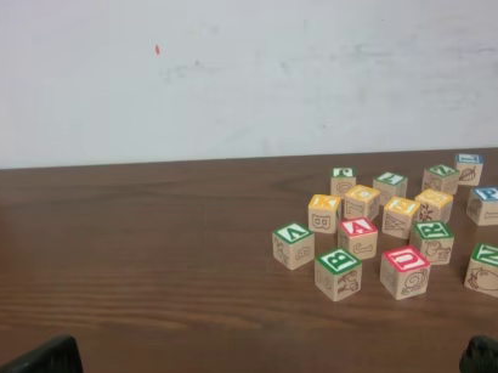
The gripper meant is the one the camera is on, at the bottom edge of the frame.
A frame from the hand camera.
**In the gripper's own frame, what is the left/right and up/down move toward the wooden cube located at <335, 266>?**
0.057 m right, 0.109 m down

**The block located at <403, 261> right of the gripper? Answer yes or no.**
yes

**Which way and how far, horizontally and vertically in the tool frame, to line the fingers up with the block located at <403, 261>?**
0.113 m right, 0.104 m down

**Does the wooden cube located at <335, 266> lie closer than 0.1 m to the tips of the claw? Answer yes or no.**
no

